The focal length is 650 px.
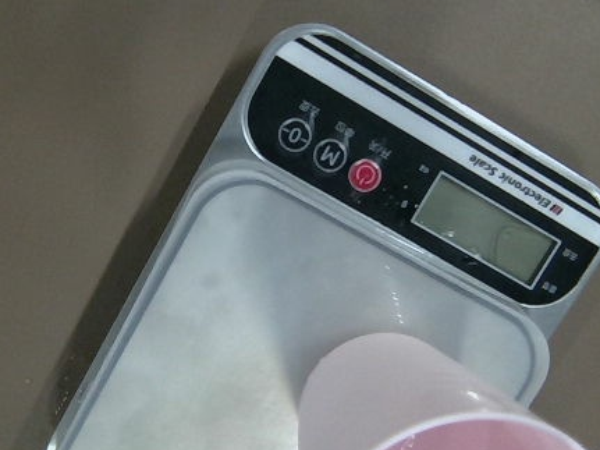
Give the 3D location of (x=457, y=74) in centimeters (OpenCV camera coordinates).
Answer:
(6.0, -5.8, 25.0)

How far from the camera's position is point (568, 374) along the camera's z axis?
0.280m

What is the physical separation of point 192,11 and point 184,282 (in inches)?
3.91

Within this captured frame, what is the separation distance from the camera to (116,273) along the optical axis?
25.3 cm

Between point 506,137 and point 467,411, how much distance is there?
120mm

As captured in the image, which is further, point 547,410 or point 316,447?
point 547,410

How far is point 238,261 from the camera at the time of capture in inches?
8.54

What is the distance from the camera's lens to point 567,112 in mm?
257

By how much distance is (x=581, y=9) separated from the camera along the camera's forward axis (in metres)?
0.250

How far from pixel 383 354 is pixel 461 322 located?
0.131 ft

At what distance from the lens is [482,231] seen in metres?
0.241

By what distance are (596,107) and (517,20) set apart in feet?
0.156

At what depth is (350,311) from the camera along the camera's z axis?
8.81 inches

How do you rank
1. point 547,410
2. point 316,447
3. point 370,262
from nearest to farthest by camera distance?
1. point 316,447
2. point 370,262
3. point 547,410

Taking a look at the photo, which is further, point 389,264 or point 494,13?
point 494,13

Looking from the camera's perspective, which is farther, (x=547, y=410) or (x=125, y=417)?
(x=547, y=410)

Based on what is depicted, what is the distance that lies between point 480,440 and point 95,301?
151 millimetres

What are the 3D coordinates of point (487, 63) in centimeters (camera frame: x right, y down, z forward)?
(7.2, -6.2, 25.0)

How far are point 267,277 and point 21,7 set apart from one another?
133 millimetres

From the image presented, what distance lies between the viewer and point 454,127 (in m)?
0.232

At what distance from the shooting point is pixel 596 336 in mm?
278

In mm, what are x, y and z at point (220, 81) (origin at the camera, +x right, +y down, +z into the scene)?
(-30, -54, 242)

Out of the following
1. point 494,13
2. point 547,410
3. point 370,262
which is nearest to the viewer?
point 370,262
